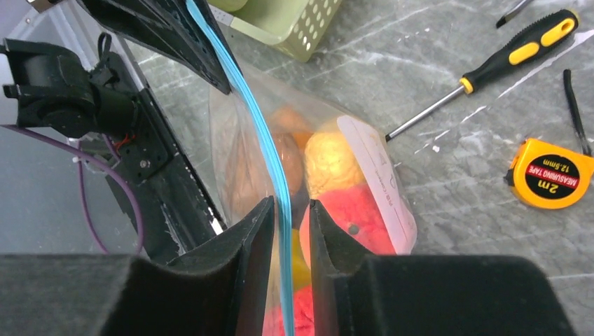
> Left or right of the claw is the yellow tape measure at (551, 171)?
Right.
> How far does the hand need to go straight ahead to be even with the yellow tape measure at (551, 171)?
8.6 centimeters.
